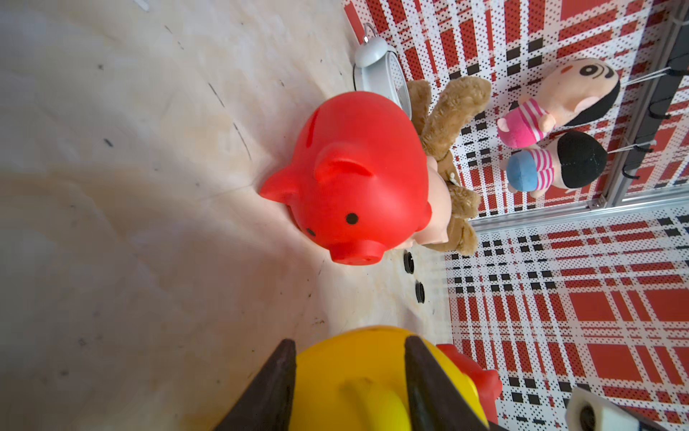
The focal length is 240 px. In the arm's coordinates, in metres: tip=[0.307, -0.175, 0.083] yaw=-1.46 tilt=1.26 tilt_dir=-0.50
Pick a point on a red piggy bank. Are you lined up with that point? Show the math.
Red piggy bank: pixel (352, 183)
Where the gripper would land, going straight down: (227, 345)
Gap right in the picture ≈ 0.010 m
Gap up in the picture ≈ 0.076 m
Picture right, in the arm's axes = (cos(yaw), sin(yaw)) = (cos(-1.46), sin(-1.46)) = (0.111, -0.994)
Picture up, in the arm's axes = (-sin(yaw), cos(yaw)) = (0.994, 0.111)
Move = gap right · picture right + gap up · picture up = 0.010 · (0.111, -0.994) + 0.076 · (0.994, 0.111) = (0.077, -0.002) m
Target = tip + move = (0.307, -0.175) + (0.077, -0.002) = (0.384, -0.177) m
Distance to move = √(0.077² + (-0.002)²) = 0.077 m
Lined up (within 0.02 m)? 0.077 ≥ 0.02, so no
